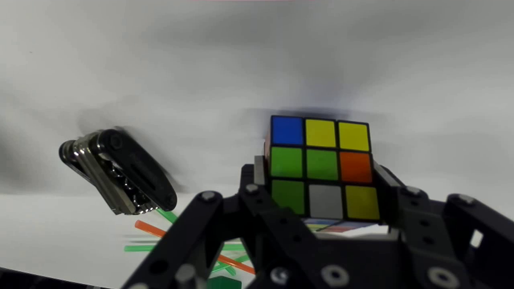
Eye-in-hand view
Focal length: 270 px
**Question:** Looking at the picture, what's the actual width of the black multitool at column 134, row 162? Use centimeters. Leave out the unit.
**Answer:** 4.5

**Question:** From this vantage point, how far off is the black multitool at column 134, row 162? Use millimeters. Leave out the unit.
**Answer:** 199

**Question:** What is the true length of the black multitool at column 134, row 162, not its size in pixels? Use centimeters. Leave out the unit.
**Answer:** 8.2

